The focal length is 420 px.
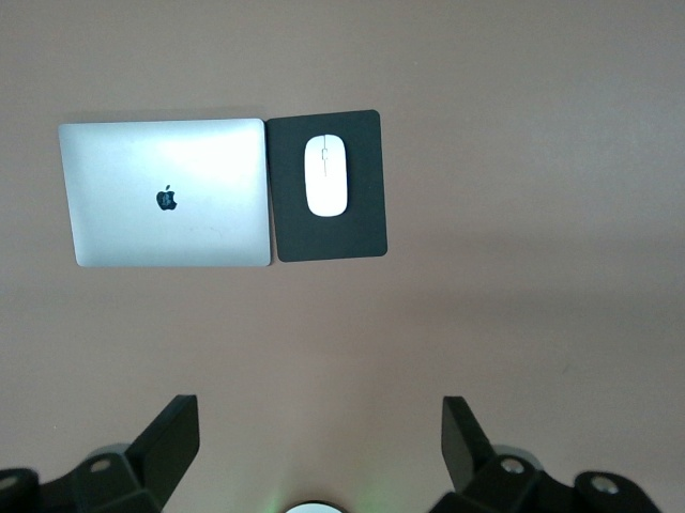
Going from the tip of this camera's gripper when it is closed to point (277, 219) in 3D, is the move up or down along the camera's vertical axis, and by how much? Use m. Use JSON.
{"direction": "up", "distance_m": 0.124}

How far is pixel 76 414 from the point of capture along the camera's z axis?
0.689 m

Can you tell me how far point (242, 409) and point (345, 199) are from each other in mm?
379

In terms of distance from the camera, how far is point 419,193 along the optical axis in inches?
23.52

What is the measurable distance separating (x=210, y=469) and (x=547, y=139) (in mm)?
741

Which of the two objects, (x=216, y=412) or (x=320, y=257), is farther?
(x=216, y=412)

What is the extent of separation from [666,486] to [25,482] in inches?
34.47

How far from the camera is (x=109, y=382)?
67.5 centimetres

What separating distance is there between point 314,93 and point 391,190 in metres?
0.174

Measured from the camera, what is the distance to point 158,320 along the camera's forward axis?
65.0cm

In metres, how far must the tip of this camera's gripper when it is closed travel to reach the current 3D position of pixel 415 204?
0.473

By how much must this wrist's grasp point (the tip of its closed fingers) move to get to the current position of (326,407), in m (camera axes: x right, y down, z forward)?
(-0.020, 0.174, 0.501)

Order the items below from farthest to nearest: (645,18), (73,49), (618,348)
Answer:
(618,348)
(73,49)
(645,18)

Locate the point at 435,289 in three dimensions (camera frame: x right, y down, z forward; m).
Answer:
(0.133, 0.042, 0.622)

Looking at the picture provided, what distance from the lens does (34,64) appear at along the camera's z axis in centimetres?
58.8

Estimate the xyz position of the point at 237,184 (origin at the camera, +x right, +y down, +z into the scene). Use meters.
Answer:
(-0.157, -0.111, 0.596)

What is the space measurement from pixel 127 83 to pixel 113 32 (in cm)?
6.9

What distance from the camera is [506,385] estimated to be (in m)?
0.645

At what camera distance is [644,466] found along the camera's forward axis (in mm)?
659

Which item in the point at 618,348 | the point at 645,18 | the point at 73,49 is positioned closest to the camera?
the point at 645,18

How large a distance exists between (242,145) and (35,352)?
1.587ft

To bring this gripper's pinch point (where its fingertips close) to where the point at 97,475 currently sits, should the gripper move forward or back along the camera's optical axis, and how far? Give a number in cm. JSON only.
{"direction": "back", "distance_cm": 6.4}

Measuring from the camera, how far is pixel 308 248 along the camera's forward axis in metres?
0.619

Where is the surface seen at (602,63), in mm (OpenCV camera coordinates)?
(346, -267, 555)

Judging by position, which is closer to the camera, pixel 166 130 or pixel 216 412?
pixel 166 130

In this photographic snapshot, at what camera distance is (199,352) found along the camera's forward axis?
0.657 meters
